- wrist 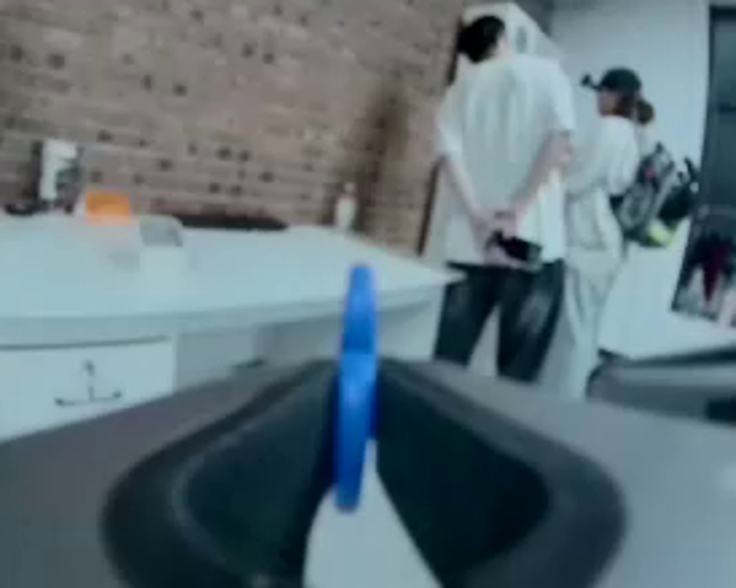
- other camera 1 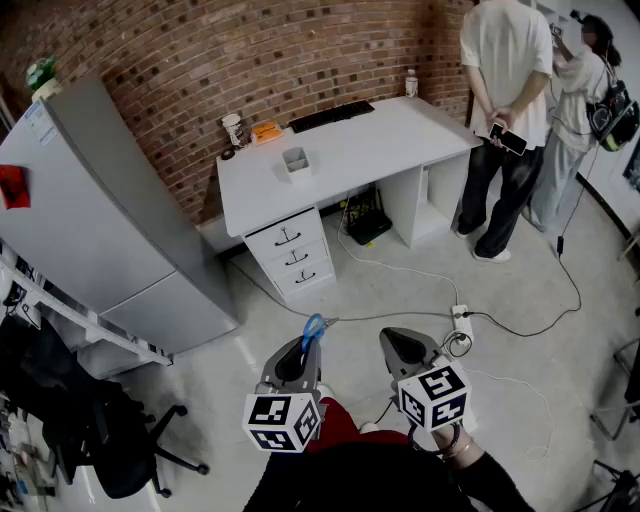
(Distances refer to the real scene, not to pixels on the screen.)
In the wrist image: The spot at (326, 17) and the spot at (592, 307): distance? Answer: About 1.46 meters
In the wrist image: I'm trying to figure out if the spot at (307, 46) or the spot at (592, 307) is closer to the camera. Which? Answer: The spot at (307, 46)
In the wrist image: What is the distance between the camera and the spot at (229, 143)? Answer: About 1.18 meters
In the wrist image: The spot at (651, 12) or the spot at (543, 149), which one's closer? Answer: The spot at (543, 149)
